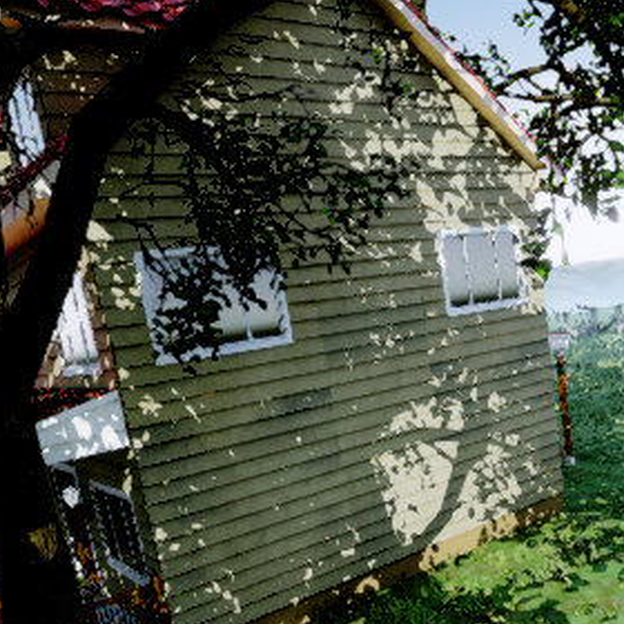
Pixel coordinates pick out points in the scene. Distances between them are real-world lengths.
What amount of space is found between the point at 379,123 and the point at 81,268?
4989mm

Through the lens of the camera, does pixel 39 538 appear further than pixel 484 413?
No

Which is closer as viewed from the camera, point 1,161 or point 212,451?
point 212,451

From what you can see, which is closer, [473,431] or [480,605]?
[480,605]

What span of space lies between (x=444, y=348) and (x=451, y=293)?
0.96 m

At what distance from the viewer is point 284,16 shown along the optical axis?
427 inches

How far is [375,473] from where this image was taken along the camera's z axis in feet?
35.8

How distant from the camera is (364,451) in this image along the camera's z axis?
10.8m

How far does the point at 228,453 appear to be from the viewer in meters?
9.70

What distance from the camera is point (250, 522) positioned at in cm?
974

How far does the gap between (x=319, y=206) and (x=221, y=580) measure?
5.49 m

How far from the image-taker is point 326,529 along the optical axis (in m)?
10.4

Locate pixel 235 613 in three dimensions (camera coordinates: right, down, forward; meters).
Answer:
(-1.08, 4.19, 9.47)

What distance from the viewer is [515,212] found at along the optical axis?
13.0 metres

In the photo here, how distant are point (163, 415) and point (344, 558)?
356cm

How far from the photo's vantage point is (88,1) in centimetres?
992

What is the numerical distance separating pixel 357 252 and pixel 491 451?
4.29 metres

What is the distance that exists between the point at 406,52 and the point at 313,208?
3111 millimetres

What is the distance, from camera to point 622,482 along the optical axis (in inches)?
564

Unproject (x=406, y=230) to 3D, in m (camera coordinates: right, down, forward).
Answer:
(1.55, -1.21, 11.67)

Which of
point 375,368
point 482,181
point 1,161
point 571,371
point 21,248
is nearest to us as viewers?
point 375,368

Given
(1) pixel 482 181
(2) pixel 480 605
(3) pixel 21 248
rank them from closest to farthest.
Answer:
(2) pixel 480 605
(3) pixel 21 248
(1) pixel 482 181

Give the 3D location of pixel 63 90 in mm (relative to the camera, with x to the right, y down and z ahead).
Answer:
(-2888, -2509, 9647)
